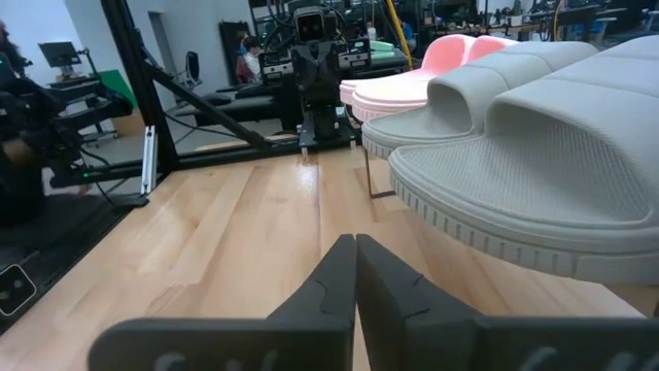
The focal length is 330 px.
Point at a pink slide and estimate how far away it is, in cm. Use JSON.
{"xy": [394, 94], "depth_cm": 29.6}
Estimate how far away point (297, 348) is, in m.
0.035
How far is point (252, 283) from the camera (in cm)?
36.2
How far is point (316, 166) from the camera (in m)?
0.662
